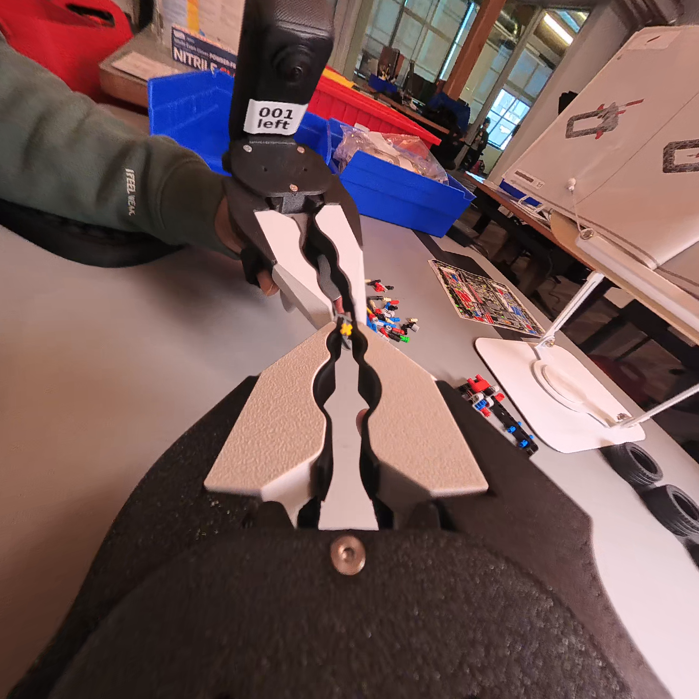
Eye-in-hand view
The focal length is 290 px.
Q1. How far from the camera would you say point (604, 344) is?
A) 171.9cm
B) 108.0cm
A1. A)

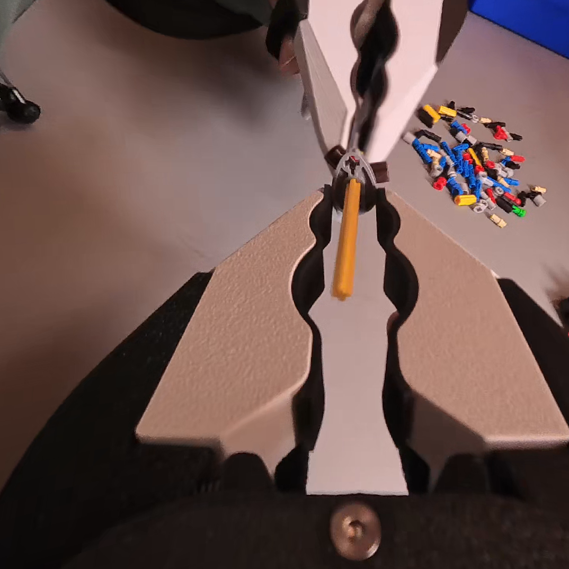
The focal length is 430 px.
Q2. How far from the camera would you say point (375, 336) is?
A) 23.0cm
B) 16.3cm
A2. A)

